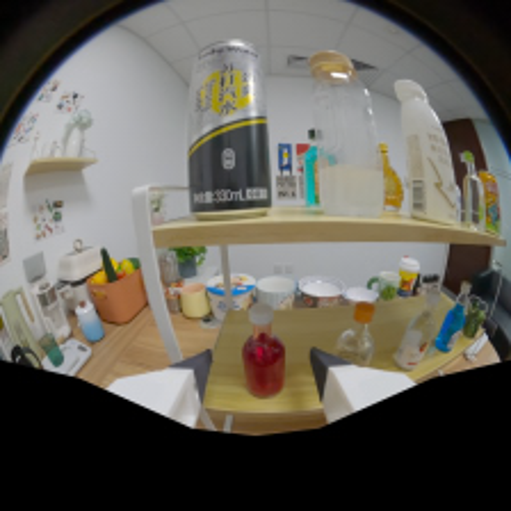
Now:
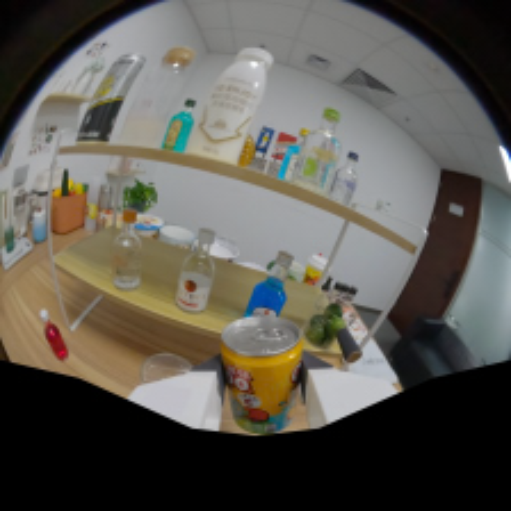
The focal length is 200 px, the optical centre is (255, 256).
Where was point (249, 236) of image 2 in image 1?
[303, 255]
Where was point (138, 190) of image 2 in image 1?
[183, 246]
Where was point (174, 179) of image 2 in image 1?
hidden
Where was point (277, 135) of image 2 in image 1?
[295, 148]
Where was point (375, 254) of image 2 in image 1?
hidden
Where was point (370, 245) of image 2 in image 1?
hidden
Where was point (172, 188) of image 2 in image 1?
hidden
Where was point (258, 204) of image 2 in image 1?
hidden
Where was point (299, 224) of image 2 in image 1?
hidden
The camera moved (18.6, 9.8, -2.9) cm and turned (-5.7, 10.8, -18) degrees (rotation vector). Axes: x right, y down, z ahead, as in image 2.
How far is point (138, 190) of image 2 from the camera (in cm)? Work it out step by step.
Same point in image 1: (183, 246)
Lens distortion: too large to triangulate
Depth by eye ≈ 118.7 cm
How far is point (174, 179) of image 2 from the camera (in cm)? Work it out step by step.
Same point in image 1: hidden, so can't triangulate
Depth by eye ≈ 182.0 cm
